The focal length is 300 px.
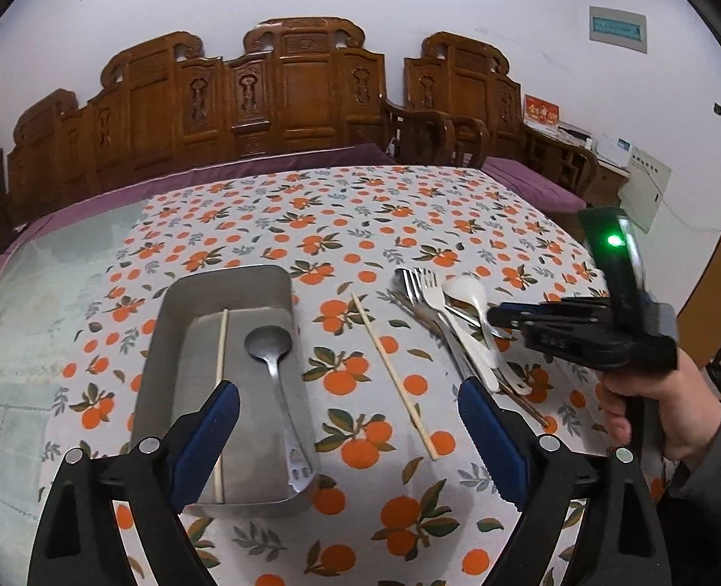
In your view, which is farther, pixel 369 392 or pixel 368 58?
pixel 368 58

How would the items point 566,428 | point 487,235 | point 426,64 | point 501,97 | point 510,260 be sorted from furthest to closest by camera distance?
point 501,97 > point 426,64 > point 487,235 > point 510,260 > point 566,428

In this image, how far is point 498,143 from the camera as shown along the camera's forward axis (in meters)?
1.337

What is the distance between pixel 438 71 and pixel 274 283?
1427mm

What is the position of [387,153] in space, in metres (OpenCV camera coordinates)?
(0.112, -0.567, 1.132)

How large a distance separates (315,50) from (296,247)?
3.736 ft

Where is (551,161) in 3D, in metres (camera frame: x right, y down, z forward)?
(0.949, -0.655, 1.171)

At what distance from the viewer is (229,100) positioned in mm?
980

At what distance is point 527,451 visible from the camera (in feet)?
0.221

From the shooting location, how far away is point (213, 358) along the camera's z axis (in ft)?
0.817

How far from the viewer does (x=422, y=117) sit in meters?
0.831

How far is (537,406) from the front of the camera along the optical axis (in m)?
0.228

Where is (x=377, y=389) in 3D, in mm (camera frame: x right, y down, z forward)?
(15, 80, 242)

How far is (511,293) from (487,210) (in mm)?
254

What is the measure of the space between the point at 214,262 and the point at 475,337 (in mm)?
328

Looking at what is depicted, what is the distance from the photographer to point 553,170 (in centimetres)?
117.5

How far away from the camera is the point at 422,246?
412mm

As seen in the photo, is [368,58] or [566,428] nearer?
[566,428]

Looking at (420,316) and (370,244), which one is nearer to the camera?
(420,316)

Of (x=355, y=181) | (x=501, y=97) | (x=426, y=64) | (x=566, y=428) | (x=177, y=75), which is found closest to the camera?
(x=566, y=428)

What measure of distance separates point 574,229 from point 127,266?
1465 millimetres

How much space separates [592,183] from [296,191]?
1.268 metres

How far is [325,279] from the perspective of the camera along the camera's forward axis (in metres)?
0.345
